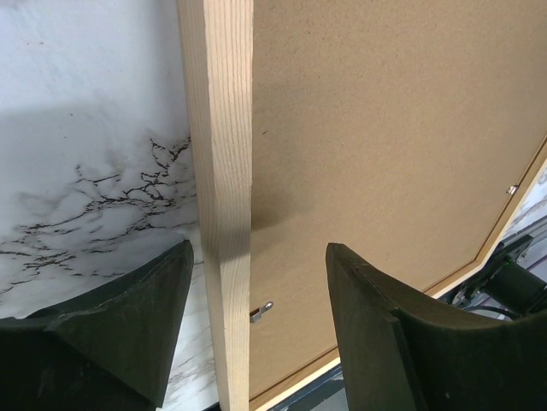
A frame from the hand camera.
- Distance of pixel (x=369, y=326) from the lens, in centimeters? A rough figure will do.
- From the viewpoint of this photo, pixel (x=369, y=326) is 9 centimeters away.
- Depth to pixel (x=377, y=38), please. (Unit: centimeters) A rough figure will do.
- In camera coordinates, pixel (x=377, y=38) has a depth of 13 centimeters.
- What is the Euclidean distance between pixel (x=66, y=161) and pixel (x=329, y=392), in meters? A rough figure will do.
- The direct distance between pixel (x=66, y=161) and pixel (x=329, y=392) works out to 0.40 meters.
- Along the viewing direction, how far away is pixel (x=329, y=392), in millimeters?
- The camera is separated from pixel (x=329, y=392) by 398 millimeters.
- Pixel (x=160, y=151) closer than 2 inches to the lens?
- nope
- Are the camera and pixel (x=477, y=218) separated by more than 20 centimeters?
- yep
